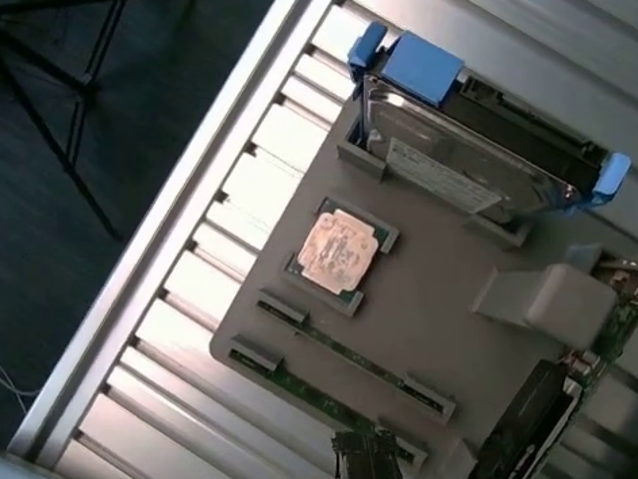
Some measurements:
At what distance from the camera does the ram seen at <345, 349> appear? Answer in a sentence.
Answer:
From where the picture was taken, the ram seen at <345, 349> is about 34.3 centimetres away.
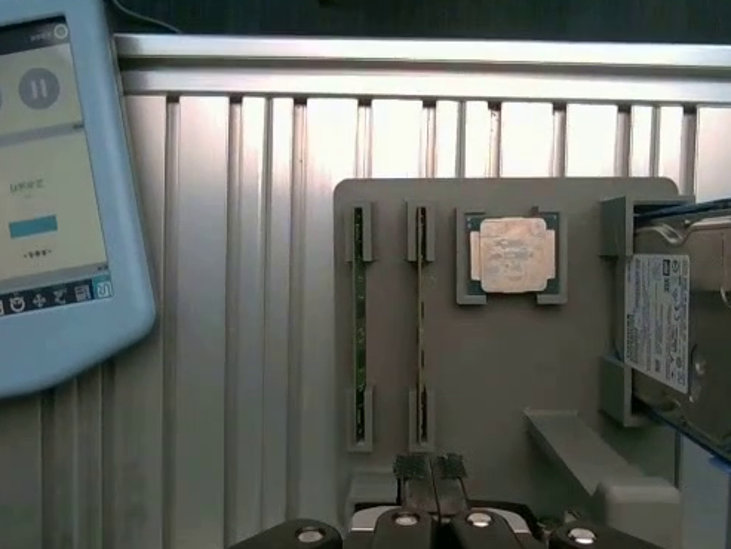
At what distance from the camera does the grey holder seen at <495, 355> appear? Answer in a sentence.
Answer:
From where the picture was taken, the grey holder seen at <495, 355> is about 35.1 centimetres away.
